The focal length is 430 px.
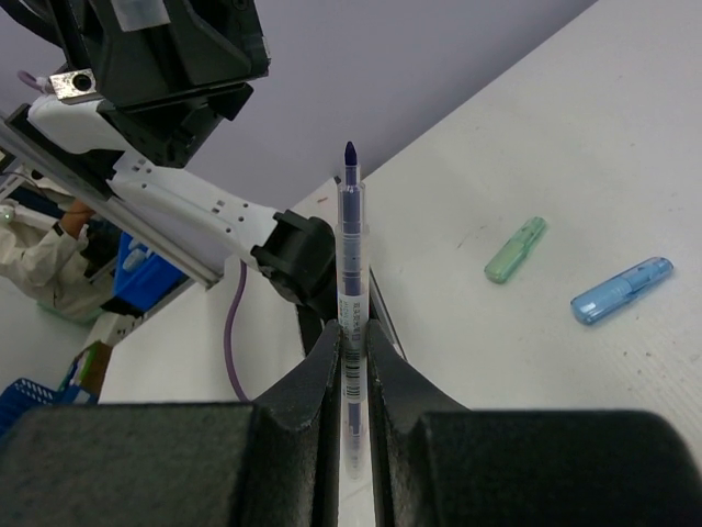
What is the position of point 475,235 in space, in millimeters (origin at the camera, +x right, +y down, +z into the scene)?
(137, -41, 509)

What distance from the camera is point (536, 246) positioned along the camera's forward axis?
452 mm

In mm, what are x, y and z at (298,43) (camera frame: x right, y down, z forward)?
(-88, -328, 620)

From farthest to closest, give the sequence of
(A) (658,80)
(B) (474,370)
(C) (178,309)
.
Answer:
(C) (178,309)
(A) (658,80)
(B) (474,370)

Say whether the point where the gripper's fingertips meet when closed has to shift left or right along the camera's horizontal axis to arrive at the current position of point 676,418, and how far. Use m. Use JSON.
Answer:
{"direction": "right", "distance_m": 0.225}

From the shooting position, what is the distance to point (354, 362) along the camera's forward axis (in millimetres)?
138

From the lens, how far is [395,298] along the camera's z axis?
527 millimetres

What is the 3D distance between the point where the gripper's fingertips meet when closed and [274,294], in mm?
541

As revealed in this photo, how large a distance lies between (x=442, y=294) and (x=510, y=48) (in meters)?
0.46

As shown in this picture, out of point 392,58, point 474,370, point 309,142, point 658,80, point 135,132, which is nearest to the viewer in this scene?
point 135,132

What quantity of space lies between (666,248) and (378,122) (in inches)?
18.88

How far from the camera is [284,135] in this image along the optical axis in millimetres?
700

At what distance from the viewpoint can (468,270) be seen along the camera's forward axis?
486mm

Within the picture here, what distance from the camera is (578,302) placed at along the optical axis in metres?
0.38

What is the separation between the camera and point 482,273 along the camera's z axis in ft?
1.55

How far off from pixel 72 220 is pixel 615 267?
145.9 centimetres

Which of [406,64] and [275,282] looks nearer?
[275,282]

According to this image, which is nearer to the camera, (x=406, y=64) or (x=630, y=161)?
(x=630, y=161)

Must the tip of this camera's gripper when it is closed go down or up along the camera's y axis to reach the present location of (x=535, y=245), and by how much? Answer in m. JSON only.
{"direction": "up", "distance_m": 0.044}

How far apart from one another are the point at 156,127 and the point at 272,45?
40.6 cm

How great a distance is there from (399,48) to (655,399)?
1.881ft

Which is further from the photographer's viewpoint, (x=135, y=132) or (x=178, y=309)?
(x=178, y=309)

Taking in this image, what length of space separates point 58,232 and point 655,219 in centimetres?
153.9

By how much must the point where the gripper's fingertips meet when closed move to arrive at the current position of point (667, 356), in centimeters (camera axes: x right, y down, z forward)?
(23.7, 4.8, 17.7)

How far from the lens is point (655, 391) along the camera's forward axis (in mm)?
317

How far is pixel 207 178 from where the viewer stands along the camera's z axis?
0.71 metres

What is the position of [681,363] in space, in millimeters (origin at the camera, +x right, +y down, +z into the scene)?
(240, 70, 318)
